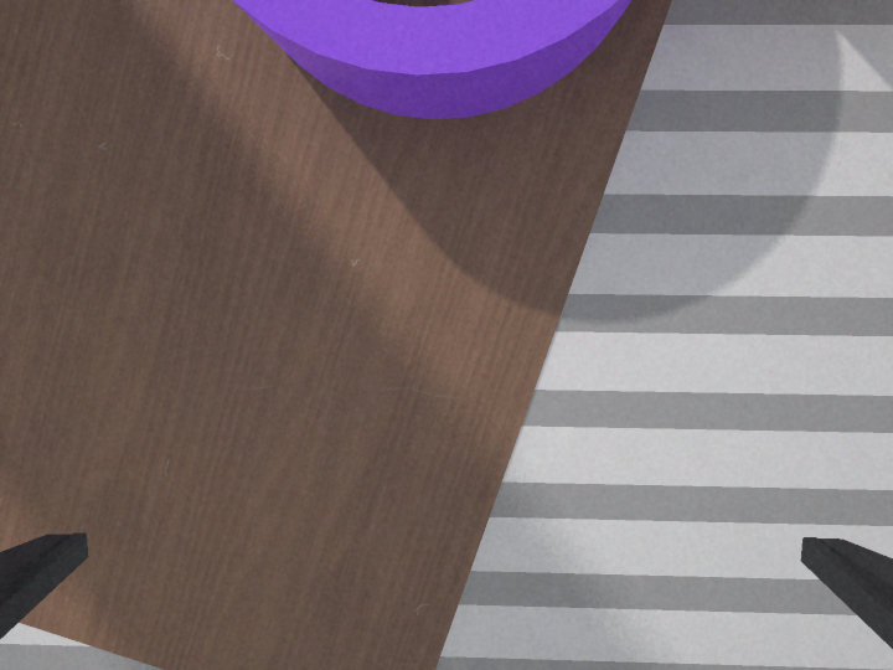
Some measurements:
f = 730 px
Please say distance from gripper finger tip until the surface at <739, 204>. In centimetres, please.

11.0 centimetres

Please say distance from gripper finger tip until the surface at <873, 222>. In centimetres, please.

13.0 centimetres

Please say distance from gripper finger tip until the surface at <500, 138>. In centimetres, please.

9.8 centimetres

